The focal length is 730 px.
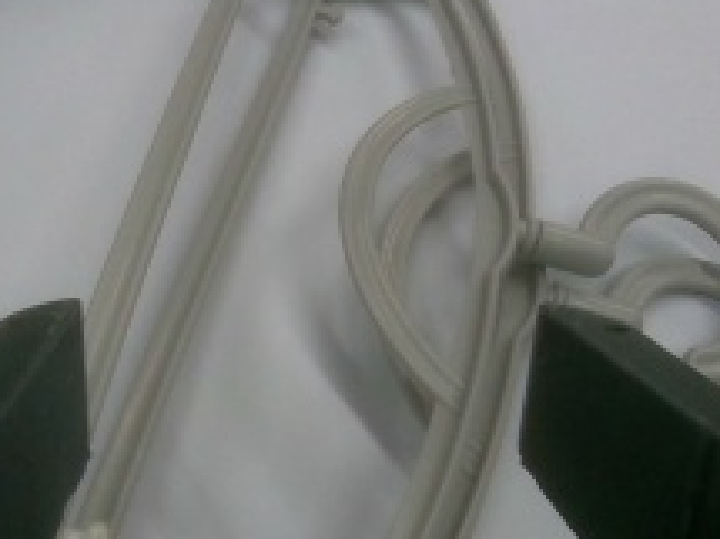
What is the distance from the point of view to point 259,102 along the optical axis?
271 millimetres

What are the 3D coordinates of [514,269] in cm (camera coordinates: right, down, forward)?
(4.6, 0.0, 23.5)

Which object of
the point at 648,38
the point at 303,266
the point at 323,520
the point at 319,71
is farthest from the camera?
the point at 648,38

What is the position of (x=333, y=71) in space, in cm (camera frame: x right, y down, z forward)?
(-1.1, -7.7, 28.8)

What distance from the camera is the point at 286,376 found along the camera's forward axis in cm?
21.0

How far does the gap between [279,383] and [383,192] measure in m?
0.082

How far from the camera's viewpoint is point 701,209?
0.845ft

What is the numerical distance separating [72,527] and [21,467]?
0.116 metres

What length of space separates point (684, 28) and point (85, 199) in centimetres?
26.0

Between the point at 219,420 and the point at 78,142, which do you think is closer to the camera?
the point at 219,420

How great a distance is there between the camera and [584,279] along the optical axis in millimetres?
247

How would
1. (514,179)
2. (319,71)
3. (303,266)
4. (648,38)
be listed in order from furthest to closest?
(648,38)
(319,71)
(514,179)
(303,266)

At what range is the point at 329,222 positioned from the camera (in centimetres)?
24.5

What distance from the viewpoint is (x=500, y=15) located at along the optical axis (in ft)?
1.063

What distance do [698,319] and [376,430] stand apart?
111mm

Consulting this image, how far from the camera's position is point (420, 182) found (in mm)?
246

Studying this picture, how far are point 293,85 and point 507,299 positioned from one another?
0.118m

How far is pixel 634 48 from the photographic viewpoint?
32.3 centimetres

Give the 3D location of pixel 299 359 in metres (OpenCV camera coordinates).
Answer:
(-0.018, 0.027, 0.213)

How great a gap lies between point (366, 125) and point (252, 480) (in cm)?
14.0

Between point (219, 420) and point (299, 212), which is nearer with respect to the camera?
point (219, 420)

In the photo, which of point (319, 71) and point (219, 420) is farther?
point (319, 71)

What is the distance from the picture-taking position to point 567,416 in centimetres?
9.8
